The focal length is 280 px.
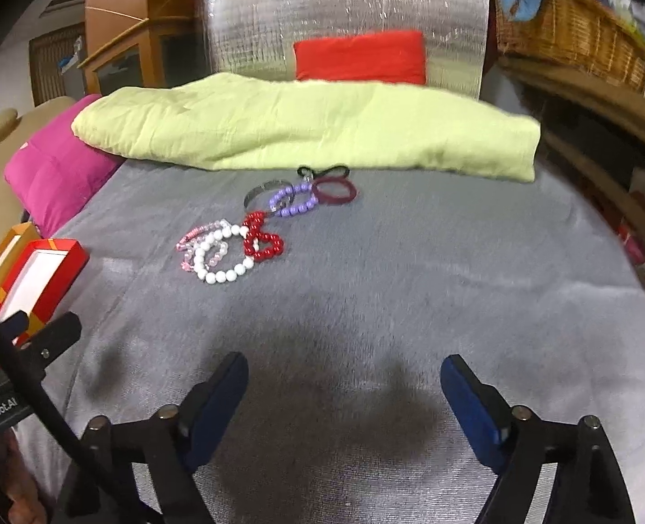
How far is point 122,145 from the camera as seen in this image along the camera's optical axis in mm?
384

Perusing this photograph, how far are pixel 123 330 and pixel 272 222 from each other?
18.5 cm

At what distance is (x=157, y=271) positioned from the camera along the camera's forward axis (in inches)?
9.77

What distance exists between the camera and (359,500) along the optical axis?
0.104 meters

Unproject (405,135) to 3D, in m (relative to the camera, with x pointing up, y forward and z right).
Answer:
(0.180, 0.350, 0.113)

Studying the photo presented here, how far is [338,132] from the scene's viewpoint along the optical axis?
0.377 meters

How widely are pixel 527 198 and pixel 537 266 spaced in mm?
162

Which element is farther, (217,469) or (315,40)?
(315,40)

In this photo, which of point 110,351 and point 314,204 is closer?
point 110,351

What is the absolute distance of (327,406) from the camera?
0.147 metres

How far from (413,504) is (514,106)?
109.4cm

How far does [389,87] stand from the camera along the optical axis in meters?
0.399

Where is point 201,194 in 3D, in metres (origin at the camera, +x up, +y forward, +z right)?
(0.095, 0.354, -0.169)

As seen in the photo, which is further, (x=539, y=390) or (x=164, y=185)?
(x=164, y=185)

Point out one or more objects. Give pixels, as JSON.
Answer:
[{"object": "white bracelet", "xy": [223, 254]}]

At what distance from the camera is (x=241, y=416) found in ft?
0.476

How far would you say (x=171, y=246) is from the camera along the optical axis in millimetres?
275

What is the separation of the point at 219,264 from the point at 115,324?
0.396 feet
